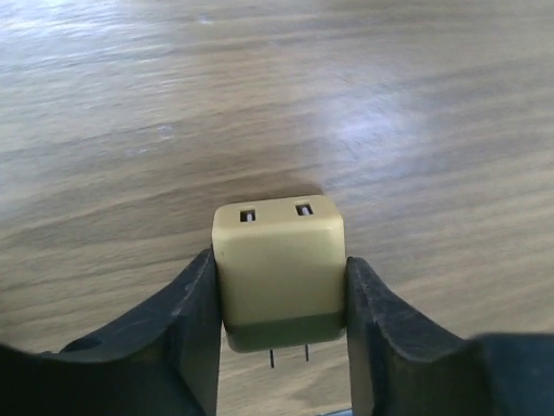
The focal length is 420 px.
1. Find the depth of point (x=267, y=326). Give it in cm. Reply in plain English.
By my estimate, point (x=267, y=326) is 13.4cm from the camera.
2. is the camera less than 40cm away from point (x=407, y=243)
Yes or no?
yes
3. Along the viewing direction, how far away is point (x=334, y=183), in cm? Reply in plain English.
In this image, the depth of point (x=334, y=183) is roughly 14.8cm.
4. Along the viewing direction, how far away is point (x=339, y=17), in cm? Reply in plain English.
The estimated depth of point (x=339, y=17) from the camera is 12.8cm.
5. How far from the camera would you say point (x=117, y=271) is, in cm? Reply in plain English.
Point (x=117, y=271) sits 15.1cm from the camera.
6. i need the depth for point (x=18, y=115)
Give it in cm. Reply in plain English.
The estimated depth of point (x=18, y=115) from the camera is 12.9cm.
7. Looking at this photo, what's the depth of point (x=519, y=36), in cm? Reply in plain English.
From the viewpoint of this photo, point (x=519, y=36) is 13.5cm away.
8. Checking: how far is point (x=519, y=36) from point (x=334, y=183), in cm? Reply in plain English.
Point (x=519, y=36) and point (x=334, y=183) sit about 7.8cm from each other.
